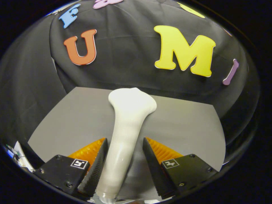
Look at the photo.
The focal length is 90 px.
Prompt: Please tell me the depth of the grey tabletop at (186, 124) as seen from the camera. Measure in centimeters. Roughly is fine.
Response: Approximately 21 centimeters.

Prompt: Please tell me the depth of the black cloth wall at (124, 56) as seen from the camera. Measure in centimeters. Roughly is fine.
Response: Approximately 46 centimeters.

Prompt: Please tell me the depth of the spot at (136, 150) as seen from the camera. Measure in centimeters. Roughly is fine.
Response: Approximately 15 centimeters.

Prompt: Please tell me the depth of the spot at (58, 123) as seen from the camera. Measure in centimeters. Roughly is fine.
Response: Approximately 18 centimeters.

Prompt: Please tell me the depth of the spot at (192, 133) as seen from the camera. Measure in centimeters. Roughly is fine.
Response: Approximately 18 centimeters.

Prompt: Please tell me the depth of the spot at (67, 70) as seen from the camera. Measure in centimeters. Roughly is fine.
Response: Approximately 52 centimeters.

